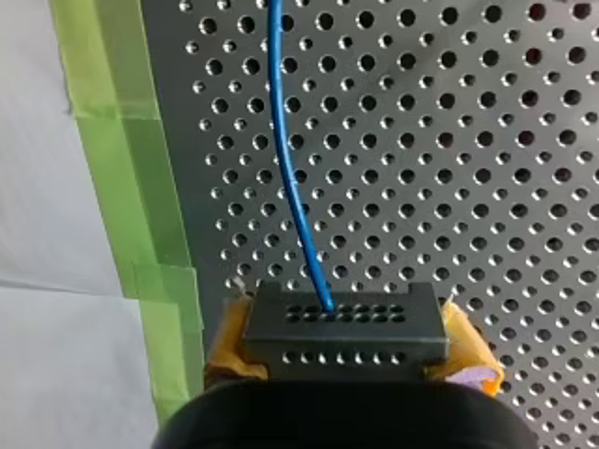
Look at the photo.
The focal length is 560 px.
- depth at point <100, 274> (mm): 373
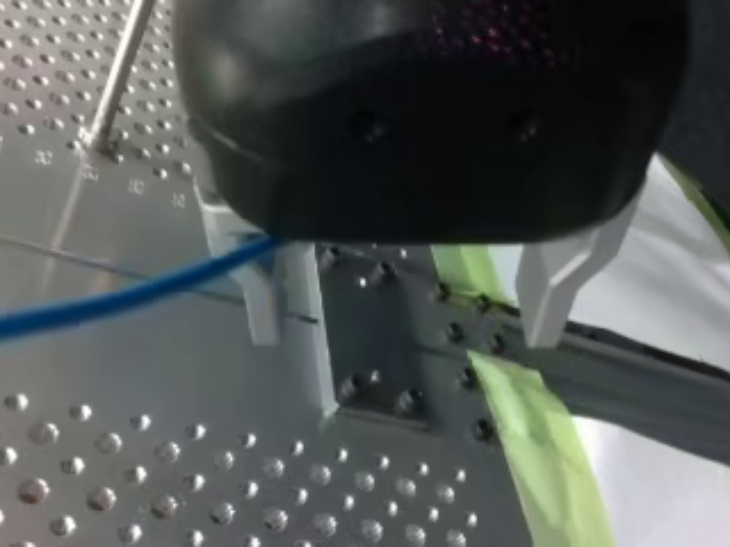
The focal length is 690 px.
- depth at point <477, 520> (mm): 289
